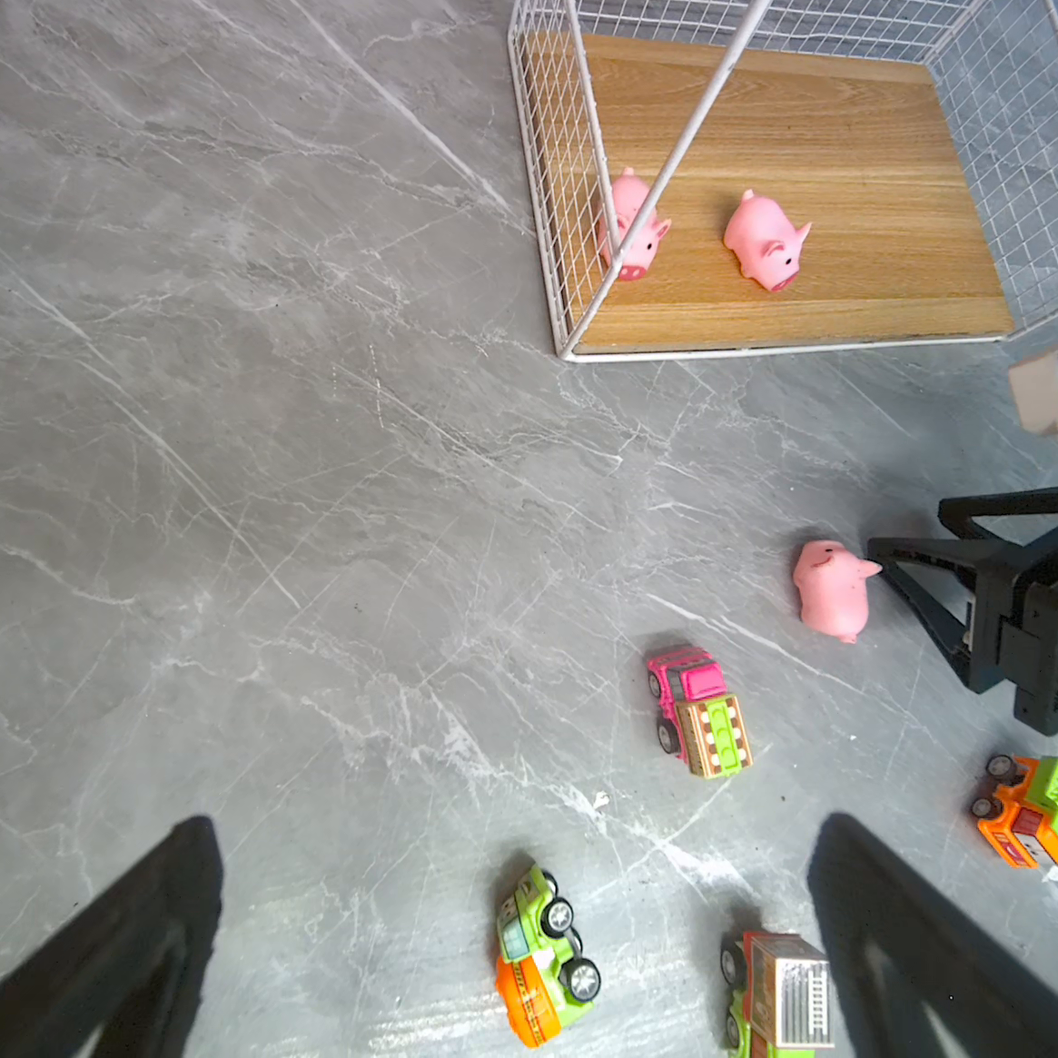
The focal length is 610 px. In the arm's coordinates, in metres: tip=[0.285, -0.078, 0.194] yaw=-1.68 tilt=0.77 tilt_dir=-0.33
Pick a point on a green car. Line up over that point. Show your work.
Green car: pixel (546, 976)
Going straight down, the gripper lands at: (429, 749)
Error right in the image ≈ 0.045 m
Error up in the image ≈ -0.074 m
Image right, in the arm's axes = (cos(yaw), sin(yaw)) = (cos(-1.68), sin(-1.68)) = (-0.109, -0.994)
Image up, in the arm's axes = (-sin(yaw), cos(yaw)) = (0.994, -0.109)
Move = error right × image right + error up × image up = 0.045 × (-0.109, -0.994) + (-0.074) × (0.994, -0.109) = (-0.078, -0.037) m
New position = tip + move = (0.285, -0.078) + (-0.078, -0.037) = (0.207, -0.115) m
Distance to move = √((-0.078)² + (-0.037)²) = 0.086 m
Already lined up (within 0.02 m)? 0.086 ≥ 0.02, so no
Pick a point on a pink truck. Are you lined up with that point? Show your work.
Pink truck: pixel (703, 737)
Going straight down, the gripper lands at: (429, 749)
Error right in the image ≈ 0.113 m
Error up in the image ≈ 0.004 m
Image right, in the arm's axes = (cos(yaw), sin(yaw)) = (cos(-1.68), sin(-1.68)) = (-0.109, -0.994)
Image up, in the arm's axes = (-sin(yaw), cos(yaw)) = (0.994, -0.109)
Move = error right × image right + error up × image up = 0.113 × (-0.109, -0.994) + 0.004 × (0.994, -0.109) = (-0.008, -0.113) m
New position = tip + move = (0.285, -0.078) + (-0.008, -0.113) = (0.277, -0.191) m
Distance to move = √((-0.008)² + (-0.113)²) = 0.113 m
Lined up (within 0.02 m)? 0.113 ≥ 0.02, so no
